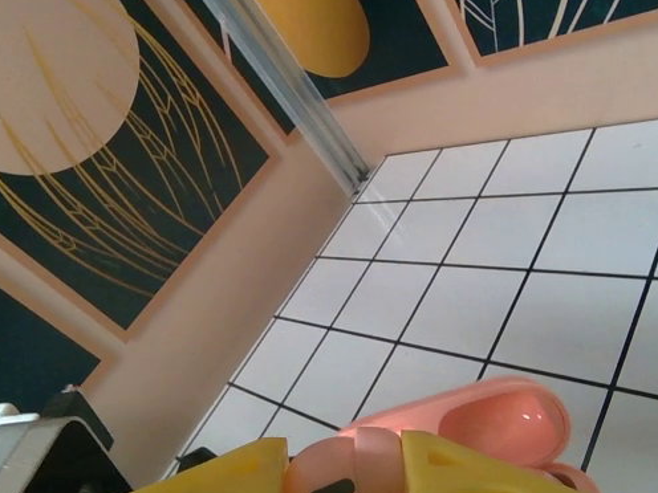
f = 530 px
Does the camera see the spot at pixel (47, 202) at a greater distance than the spot at pixel (189, 378)?

Nope.

How far away from the viewer does the spot at pixel (248, 335) sit? I need it in centimetres. Answer in a sentence.

The camera is 66.9 cm from the spot at pixel (248, 335).

Compute the depth of the spot at pixel (641, 43) in camera coordinates. I need it in centimetres. Answer in a sentence.

It's about 47.8 cm away.

Depth estimate for the spot at pixel (612, 359), please. I need it in centimetres. Tell me briefly.

Looks like 37.5 cm.

please estimate depth for the spot at pixel (212, 260)
I need it in centimetres. Answer in a sentence.

The depth is 69.4 cm.

Depth of the spot at pixel (361, 479) from the viewer? I need it in centimetres. Tell me briefly.

7.8 cm or so.

